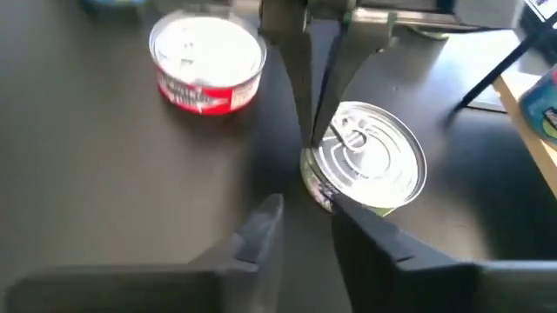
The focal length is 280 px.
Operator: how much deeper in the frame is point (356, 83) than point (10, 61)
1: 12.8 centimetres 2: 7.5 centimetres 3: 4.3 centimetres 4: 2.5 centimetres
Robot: 2
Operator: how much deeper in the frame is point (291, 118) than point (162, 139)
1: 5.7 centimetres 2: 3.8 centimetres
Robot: 2
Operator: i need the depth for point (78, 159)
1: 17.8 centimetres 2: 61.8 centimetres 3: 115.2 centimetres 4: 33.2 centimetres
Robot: 1
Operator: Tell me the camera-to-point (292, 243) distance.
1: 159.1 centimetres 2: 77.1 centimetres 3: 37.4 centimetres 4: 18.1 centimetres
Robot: 4
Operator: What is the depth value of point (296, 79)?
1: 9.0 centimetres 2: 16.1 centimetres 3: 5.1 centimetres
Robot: 2
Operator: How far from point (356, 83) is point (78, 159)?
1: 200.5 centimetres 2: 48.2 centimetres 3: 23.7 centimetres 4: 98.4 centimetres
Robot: 3
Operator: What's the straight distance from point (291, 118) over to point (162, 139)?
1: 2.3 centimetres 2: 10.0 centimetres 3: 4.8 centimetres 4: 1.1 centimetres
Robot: 2
